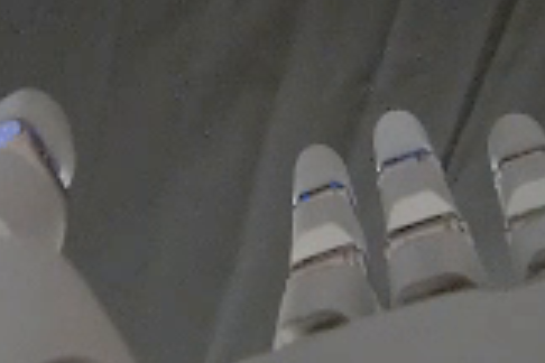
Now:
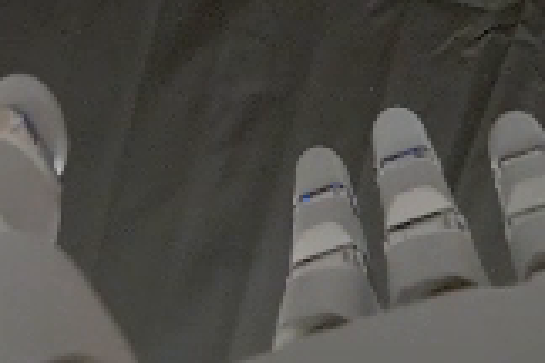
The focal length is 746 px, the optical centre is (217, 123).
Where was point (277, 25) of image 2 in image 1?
out of view
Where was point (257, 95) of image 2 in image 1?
out of view
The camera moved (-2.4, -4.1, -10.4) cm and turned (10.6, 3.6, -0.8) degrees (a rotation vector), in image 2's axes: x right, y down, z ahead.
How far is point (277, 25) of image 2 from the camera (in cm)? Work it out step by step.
In image 1: out of view, so can't triangulate
Depth ≈ 82.9 cm
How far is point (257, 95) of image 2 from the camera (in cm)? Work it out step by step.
In image 1: out of view, so can't triangulate
Depth ≈ 83.6 cm
